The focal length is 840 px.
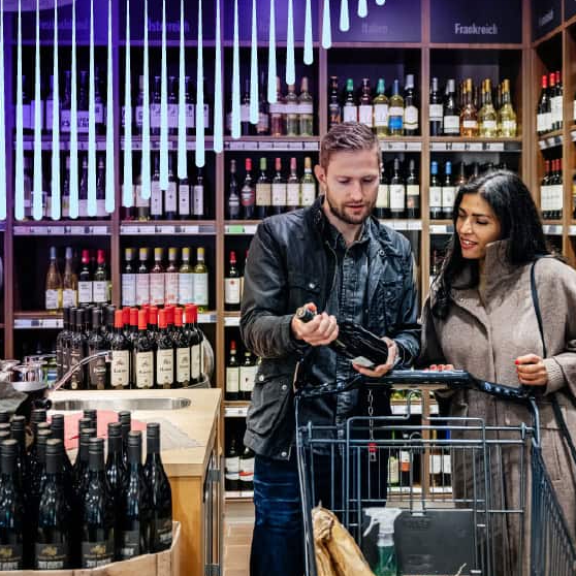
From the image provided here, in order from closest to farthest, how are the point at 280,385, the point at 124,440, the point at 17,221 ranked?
the point at 124,440
the point at 280,385
the point at 17,221

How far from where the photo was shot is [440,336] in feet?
7.92

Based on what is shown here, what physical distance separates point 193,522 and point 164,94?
8.43 feet

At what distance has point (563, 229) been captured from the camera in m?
4.13

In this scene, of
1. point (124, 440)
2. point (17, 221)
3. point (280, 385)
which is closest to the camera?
point (124, 440)

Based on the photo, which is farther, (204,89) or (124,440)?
(204,89)

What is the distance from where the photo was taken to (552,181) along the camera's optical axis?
441cm

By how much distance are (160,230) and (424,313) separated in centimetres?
241

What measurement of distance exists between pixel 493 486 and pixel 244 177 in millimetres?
3008

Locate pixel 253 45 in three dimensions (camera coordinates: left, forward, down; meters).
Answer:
(0.16, 3.90, -1.12)

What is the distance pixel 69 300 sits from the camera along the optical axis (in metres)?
4.63

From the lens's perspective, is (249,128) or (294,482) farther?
(249,128)

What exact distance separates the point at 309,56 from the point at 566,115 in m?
1.29

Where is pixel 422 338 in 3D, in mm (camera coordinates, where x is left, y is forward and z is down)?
(-392, 2454, 146)

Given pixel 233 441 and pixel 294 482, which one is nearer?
pixel 294 482

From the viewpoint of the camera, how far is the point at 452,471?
217cm

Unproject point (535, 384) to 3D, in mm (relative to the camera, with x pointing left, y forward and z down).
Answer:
(-626, 2131, 244)

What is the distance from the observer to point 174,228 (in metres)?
4.60

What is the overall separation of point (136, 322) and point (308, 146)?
1.78 m

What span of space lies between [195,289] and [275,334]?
8.39 feet

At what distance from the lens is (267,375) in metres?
2.34

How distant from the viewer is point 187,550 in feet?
6.69

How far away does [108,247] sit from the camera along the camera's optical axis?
194 inches
